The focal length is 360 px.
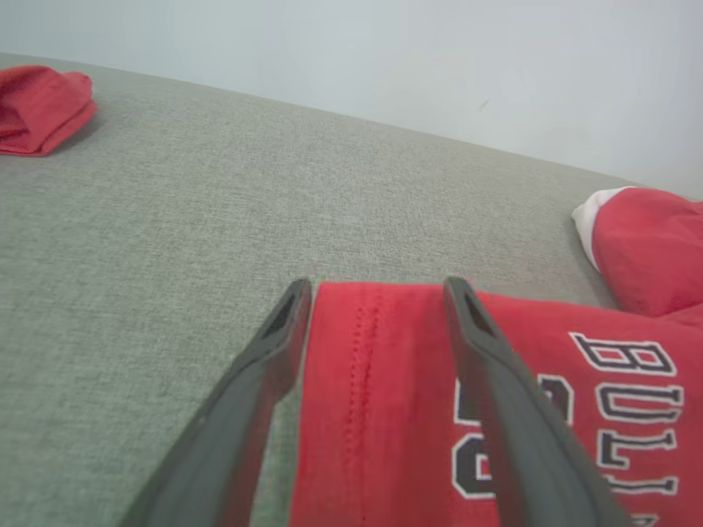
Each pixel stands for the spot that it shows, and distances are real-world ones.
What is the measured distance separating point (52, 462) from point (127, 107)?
0.231m

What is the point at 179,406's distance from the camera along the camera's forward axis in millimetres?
114

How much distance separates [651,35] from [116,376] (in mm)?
686

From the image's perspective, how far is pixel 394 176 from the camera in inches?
9.73

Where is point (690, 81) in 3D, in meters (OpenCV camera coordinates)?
(0.506, -0.275, 0.486)

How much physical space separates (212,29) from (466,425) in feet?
1.698

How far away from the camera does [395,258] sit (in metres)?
0.182

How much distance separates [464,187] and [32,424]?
0.848ft

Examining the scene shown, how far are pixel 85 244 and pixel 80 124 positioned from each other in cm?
9.1

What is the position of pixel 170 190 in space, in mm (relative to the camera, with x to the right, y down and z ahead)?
(-92, -37, 187)

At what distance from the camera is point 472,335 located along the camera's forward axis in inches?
3.27

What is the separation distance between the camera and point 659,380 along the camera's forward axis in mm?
95

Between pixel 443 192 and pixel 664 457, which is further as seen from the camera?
pixel 443 192

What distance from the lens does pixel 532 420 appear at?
0.203ft

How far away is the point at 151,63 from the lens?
1.515ft

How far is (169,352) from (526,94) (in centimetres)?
56.0

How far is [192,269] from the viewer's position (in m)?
0.152

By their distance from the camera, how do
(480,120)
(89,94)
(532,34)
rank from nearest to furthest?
(89,94), (532,34), (480,120)

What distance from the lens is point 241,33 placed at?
1.464 ft

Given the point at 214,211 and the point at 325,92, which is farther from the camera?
the point at 325,92

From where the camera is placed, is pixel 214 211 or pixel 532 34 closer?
pixel 214 211

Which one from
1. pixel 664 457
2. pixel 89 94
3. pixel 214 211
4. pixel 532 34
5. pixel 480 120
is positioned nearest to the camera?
pixel 664 457

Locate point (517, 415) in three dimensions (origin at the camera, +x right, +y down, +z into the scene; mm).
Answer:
(31, 29, 64)
